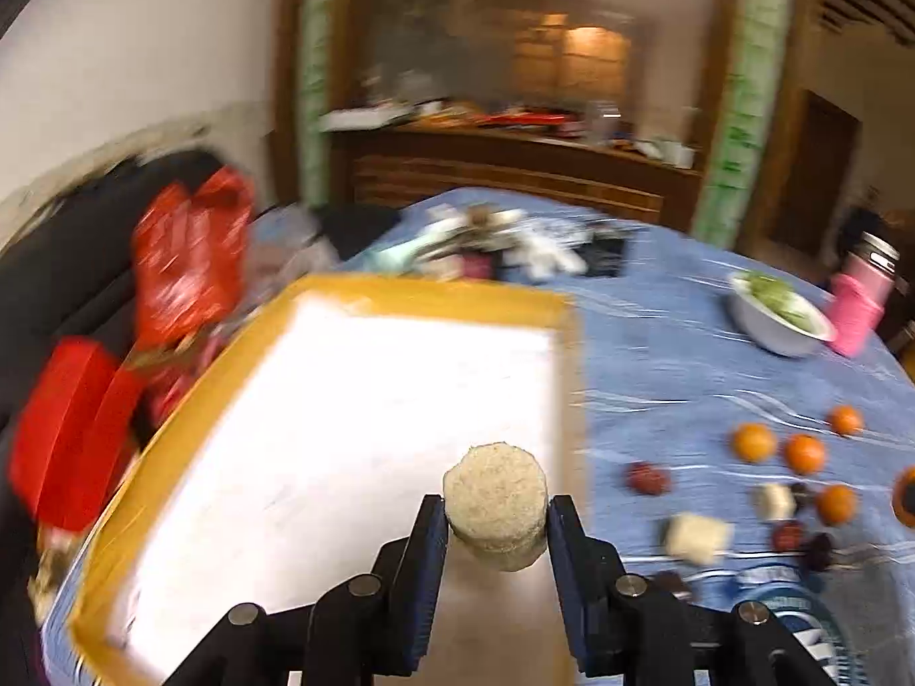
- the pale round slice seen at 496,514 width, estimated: 1.1 inches
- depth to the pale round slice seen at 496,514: 4.3 inches
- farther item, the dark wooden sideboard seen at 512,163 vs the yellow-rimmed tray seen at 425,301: the dark wooden sideboard
